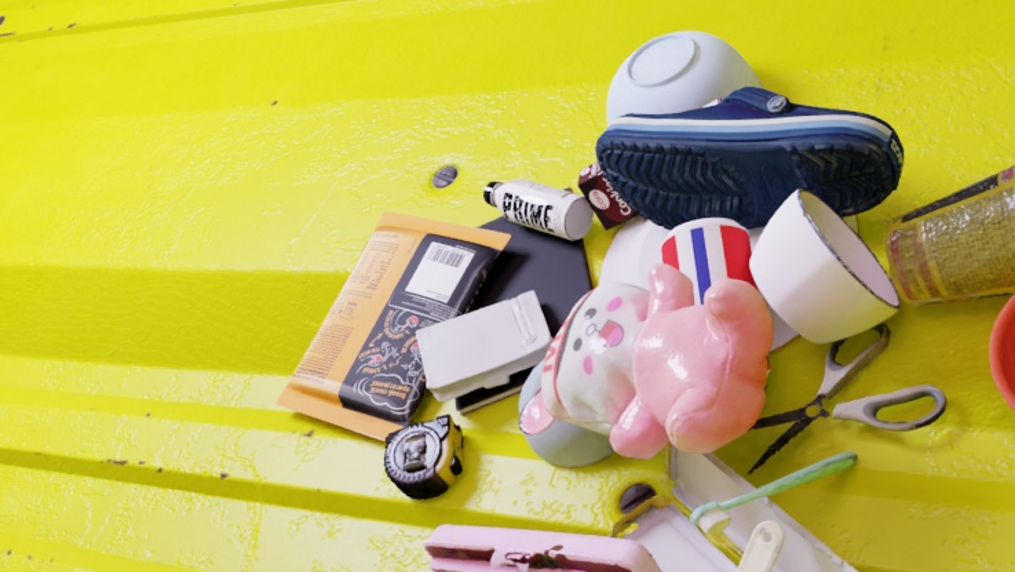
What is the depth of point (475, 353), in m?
1.078
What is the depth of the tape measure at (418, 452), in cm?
106.2
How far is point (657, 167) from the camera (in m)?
1.091
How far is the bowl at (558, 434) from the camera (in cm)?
102.5
